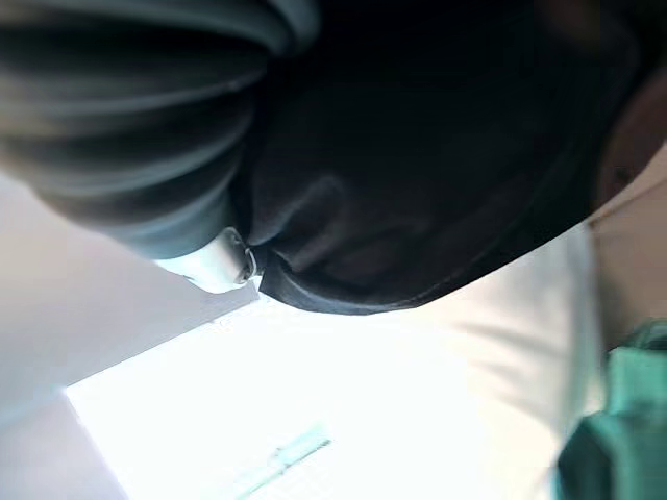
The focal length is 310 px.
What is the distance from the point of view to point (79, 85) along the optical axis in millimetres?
95

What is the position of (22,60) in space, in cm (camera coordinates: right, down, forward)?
(-8.5, -5.7, 8.5)

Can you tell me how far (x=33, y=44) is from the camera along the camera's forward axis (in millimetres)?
83

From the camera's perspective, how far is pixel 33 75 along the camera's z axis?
89 mm

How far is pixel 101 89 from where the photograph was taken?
99 millimetres

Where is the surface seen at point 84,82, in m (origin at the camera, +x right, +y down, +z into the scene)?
(-0.073, -0.055, 0.095)

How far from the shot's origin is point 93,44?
0.291 feet

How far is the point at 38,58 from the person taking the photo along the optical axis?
0.282 feet

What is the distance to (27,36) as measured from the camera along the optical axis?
3.20 inches

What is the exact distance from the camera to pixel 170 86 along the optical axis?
0.355 feet

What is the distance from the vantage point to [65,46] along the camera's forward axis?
0.086 m
